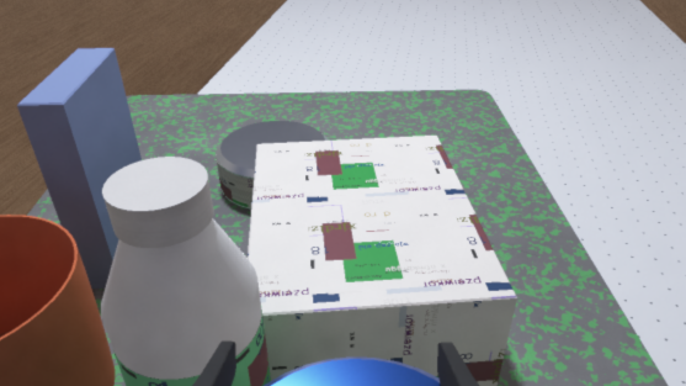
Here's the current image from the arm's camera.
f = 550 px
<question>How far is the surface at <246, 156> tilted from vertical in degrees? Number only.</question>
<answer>90</answer>
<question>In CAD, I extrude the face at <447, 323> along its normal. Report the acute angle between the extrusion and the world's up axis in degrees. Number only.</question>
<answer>90</answer>
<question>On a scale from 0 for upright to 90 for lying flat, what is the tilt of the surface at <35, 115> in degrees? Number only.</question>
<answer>0</answer>
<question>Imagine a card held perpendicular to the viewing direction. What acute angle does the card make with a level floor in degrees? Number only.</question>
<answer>57</answer>
